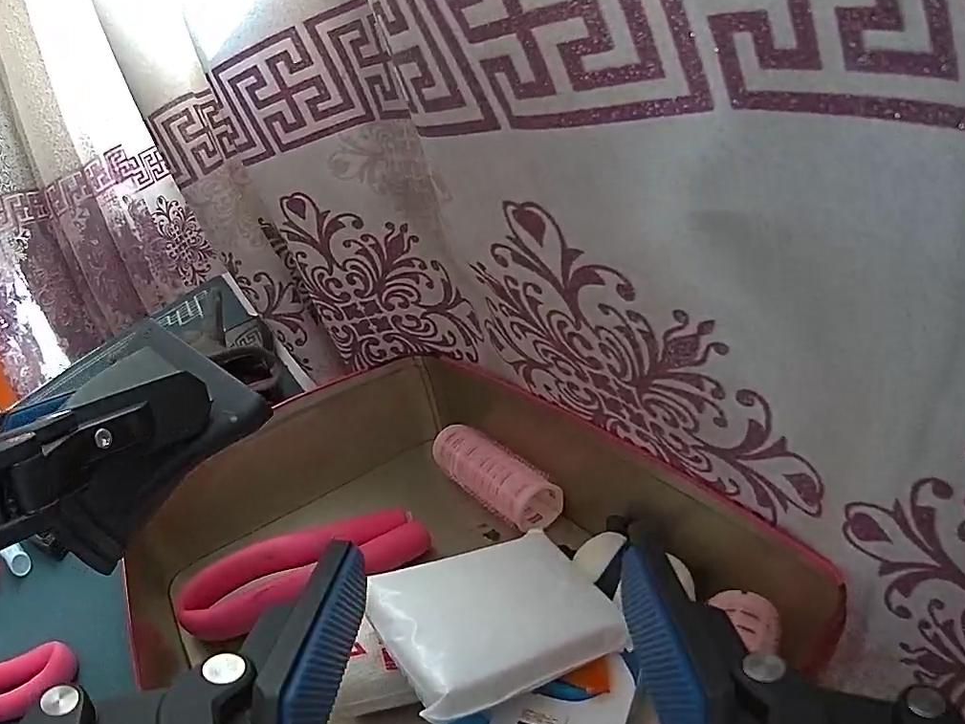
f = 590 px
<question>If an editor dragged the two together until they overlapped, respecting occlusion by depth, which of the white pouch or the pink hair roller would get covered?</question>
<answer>the pink hair roller</answer>
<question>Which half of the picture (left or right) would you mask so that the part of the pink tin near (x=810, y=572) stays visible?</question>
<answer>left</answer>
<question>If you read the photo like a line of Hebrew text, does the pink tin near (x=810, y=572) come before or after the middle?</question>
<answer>before</answer>
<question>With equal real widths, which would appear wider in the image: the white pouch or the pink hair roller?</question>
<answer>the white pouch</answer>
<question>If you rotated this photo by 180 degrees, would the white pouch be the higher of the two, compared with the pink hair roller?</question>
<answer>yes</answer>
